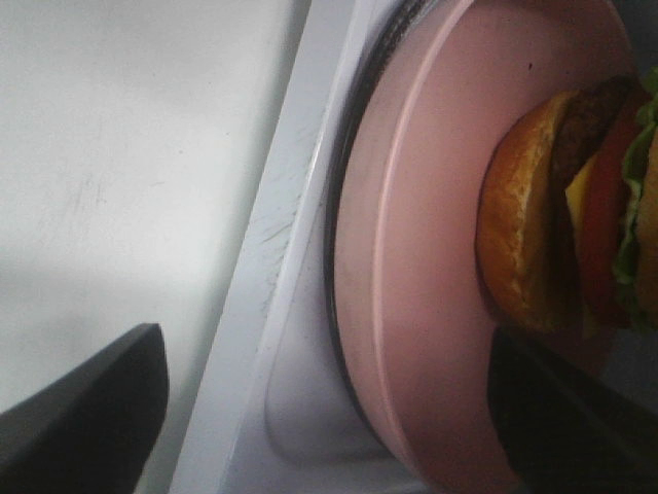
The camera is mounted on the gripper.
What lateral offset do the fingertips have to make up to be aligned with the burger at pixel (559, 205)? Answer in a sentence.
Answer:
To line the gripper up with the burger at pixel (559, 205), it needs to move 92 millimetres right.
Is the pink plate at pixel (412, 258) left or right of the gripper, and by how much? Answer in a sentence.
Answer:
The TCP must translate sideways to align with the pink plate at pixel (412, 258), by 35 millimetres right.
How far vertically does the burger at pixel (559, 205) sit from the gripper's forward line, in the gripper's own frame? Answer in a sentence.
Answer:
In the wrist view, the vertical jog that puts the tool tip in line with the burger at pixel (559, 205) is 8 millimetres up.
